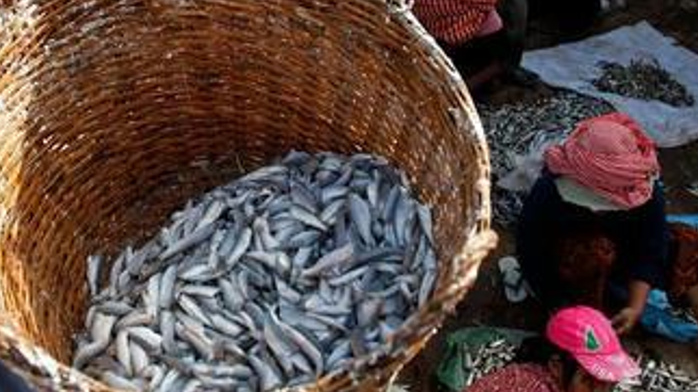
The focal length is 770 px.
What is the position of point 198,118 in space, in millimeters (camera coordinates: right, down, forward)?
(-502, -256, 2586)

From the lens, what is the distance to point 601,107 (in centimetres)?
702

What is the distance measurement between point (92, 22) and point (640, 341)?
13.6ft

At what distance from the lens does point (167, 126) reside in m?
2.56

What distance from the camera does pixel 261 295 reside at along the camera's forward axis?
2.27 meters

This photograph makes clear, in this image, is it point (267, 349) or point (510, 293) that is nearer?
point (267, 349)

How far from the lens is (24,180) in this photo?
2167mm

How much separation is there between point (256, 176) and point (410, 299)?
75cm

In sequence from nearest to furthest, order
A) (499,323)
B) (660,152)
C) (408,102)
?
(408,102) < (499,323) < (660,152)

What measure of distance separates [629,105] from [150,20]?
18.6 feet

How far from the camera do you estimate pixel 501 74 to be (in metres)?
7.71

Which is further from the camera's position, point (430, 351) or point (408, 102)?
point (430, 351)

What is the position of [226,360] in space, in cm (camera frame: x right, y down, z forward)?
(-33, 45, 205)

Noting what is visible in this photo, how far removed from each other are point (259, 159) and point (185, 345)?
32.6 inches

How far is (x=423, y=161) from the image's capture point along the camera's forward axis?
2208mm

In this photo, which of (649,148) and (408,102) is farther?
(649,148)

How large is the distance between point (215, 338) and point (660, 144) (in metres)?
5.65

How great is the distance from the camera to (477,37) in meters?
7.20

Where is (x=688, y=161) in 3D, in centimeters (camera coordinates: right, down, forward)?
(292, -29, 665)

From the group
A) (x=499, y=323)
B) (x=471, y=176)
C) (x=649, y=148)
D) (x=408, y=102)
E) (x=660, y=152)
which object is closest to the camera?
(x=471, y=176)

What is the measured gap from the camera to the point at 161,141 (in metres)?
2.59

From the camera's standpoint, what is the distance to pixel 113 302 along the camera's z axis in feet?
7.30

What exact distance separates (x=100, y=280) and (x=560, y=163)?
9.75ft
